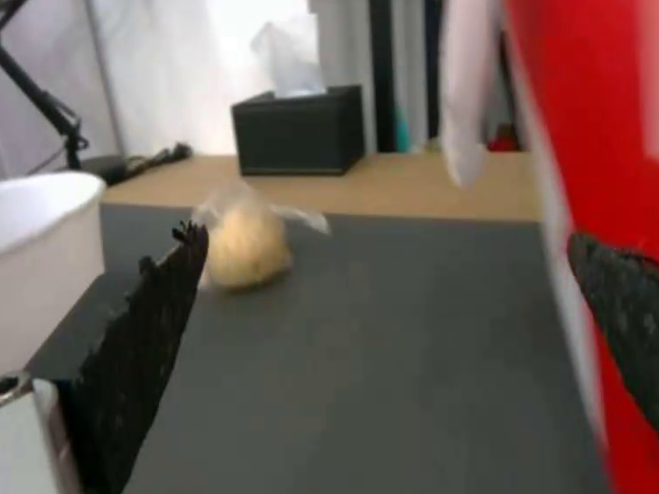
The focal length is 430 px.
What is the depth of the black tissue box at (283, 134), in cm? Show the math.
Physical size ≈ 22.3 cm
Edge pixels: (237, 139), (363, 128)
Size in the image = √((363 - 237)² + (139 - 128)²) = 126 px
Distance from the camera = focal length · physical size / size in the image = 430 · 22.3 / 126 = 76.1 cm
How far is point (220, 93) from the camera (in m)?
0.890
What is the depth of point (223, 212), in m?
0.438
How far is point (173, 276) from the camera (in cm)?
10.3
